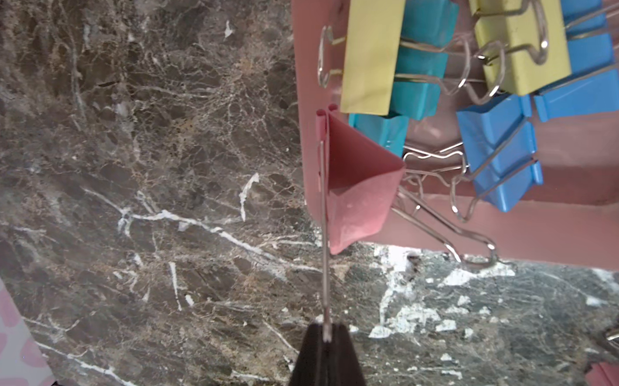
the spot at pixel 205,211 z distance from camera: 24 centimetres
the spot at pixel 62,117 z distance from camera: 25 centimetres
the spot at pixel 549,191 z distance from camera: 16 centimetres
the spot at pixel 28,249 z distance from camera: 34 centimetres
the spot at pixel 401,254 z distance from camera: 20 centimetres
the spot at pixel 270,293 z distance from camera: 26 centimetres
